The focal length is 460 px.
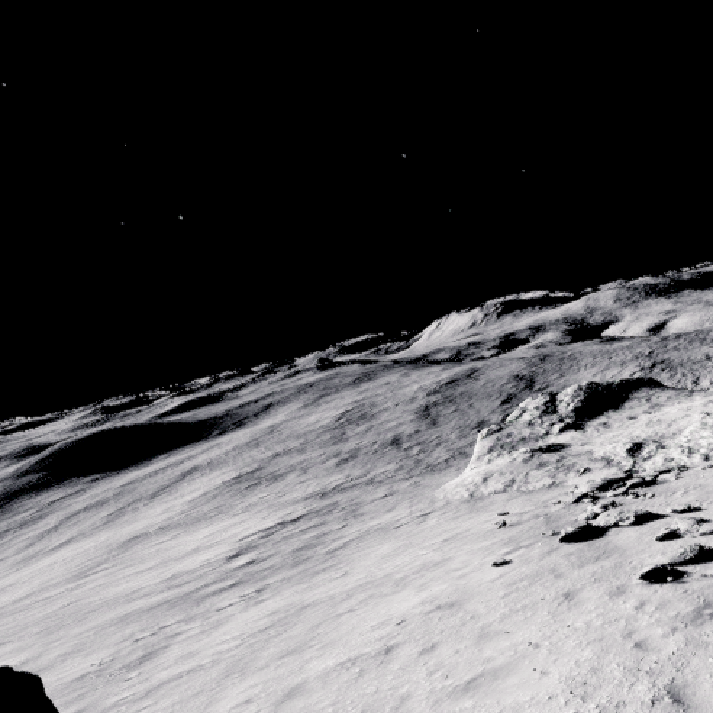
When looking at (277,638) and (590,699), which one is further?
(277,638)

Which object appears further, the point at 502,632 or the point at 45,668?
the point at 45,668

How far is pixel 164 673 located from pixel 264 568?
10405mm

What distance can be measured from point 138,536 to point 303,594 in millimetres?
39929

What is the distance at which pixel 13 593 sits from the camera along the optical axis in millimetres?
41054

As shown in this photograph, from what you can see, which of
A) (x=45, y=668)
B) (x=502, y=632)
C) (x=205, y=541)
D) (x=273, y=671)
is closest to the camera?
(x=502, y=632)

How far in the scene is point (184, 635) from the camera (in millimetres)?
16300

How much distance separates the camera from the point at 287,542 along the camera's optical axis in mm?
28383

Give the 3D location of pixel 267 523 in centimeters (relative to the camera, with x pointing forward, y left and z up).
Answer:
(3685, 691, -1348)

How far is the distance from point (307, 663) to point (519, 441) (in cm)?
3314

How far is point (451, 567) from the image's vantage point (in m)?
14.9

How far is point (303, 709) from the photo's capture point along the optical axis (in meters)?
8.56

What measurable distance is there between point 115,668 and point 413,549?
36.2 ft

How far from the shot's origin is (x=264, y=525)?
3652cm

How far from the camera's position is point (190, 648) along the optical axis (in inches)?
577

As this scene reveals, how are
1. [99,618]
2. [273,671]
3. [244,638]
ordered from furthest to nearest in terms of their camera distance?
[99,618], [244,638], [273,671]

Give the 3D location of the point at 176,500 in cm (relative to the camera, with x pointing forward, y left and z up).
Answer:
(6560, 2466, -2036)

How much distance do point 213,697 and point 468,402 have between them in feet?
222

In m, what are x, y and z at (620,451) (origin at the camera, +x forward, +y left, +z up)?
(26.02, -15.74, -5.75)

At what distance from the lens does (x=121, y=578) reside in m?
31.2

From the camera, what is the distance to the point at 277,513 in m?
40.1

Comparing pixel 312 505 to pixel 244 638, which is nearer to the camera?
pixel 244 638

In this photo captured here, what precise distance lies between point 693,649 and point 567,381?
6947cm
